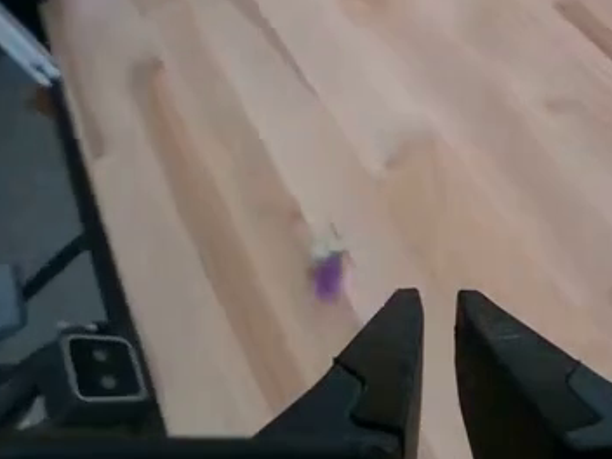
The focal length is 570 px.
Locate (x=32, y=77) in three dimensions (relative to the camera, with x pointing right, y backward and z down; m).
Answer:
(-0.245, -0.556, -0.138)

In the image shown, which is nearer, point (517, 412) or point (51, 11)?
point (517, 412)

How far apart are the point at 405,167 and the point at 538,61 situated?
0.087 meters

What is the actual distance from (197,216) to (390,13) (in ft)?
0.585

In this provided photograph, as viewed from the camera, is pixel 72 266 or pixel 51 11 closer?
pixel 51 11

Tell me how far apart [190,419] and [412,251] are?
0.164 m

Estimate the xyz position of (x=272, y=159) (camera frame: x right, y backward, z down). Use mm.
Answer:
(-20, -362, -44)

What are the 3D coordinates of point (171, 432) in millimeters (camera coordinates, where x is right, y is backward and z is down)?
(-77, -346, 118)

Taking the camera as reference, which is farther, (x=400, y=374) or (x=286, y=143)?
(x=286, y=143)

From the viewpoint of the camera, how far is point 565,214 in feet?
0.803

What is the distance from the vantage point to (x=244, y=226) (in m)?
0.359

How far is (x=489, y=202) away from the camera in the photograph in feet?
0.882

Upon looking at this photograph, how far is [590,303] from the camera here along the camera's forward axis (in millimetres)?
228

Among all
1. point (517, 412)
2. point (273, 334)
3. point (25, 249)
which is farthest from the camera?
point (25, 249)

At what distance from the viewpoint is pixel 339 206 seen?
321 millimetres

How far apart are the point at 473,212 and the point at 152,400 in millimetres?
221

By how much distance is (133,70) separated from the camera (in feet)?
1.572

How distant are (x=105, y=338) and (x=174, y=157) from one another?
0.132 meters

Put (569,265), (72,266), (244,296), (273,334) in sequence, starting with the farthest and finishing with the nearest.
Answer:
(72,266), (244,296), (273,334), (569,265)

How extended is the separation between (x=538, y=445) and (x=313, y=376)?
244 mm

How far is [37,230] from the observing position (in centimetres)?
207.7

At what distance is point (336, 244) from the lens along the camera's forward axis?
12.39 inches

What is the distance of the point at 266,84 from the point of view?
0.385 meters
